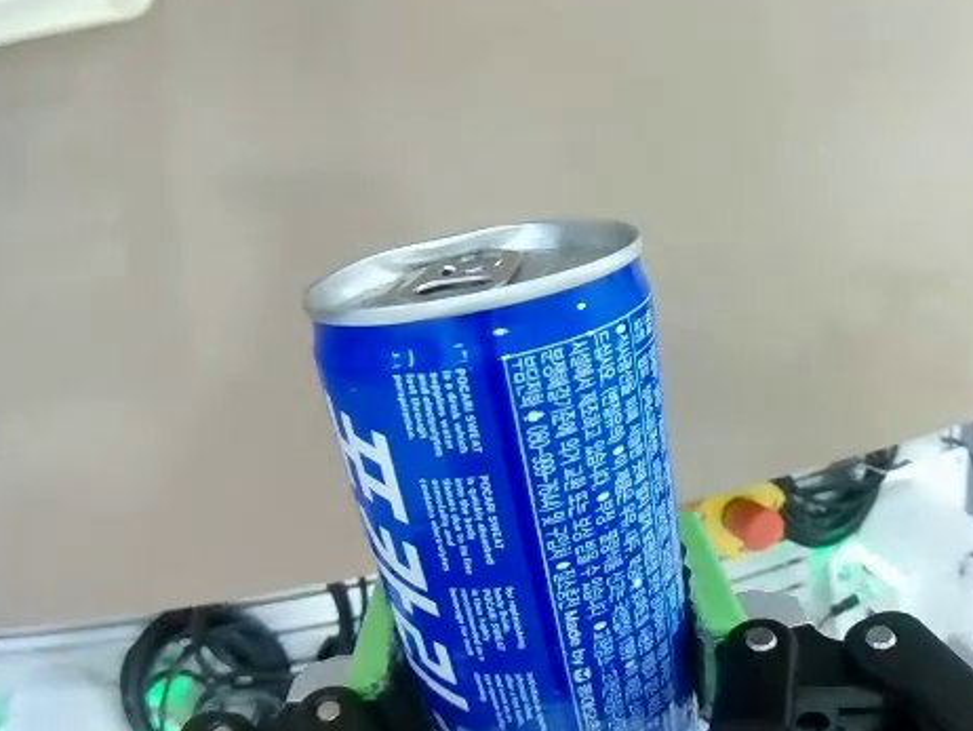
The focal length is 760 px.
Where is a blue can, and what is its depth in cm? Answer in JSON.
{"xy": [508, 510], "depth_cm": 9.9}
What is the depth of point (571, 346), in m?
0.10
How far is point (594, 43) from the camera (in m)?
0.43
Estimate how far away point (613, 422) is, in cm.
10.2
